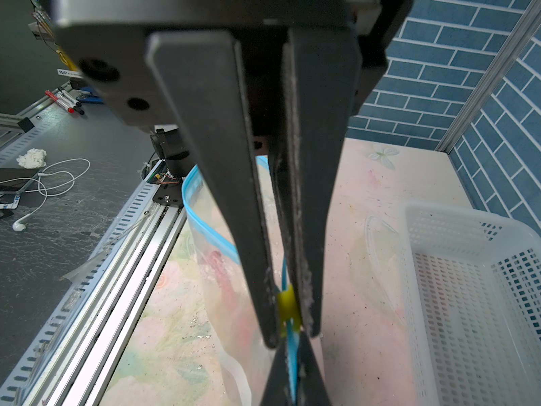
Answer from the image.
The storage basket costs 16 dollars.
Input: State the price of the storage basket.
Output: 16 dollars
Input: For this image, determine the depth of the white perforated basket at (487, 298).
Output: 41.0cm
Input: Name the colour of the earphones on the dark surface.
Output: White
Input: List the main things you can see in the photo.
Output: A black gripper, a clear plastic bag with a blue rim, a white perforated basket, white earphones, metal rails and a blue tiled wall are in view.
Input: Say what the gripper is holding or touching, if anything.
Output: The gripper is pinching the blue rim of a clear plastic bag, near a small yellow piece.
